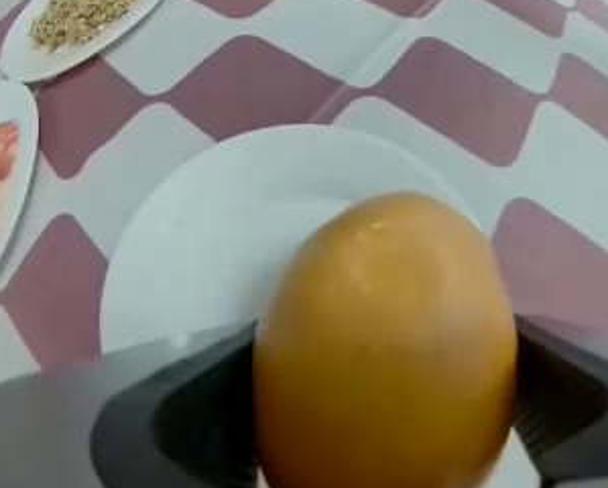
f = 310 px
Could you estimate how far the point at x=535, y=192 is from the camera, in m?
0.121 m
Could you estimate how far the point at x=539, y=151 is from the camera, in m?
0.125 m
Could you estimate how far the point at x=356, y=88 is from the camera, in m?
0.142 m
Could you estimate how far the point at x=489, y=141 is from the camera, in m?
0.129 m
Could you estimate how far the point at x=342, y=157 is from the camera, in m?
0.127 m
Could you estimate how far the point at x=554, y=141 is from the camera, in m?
0.125 m
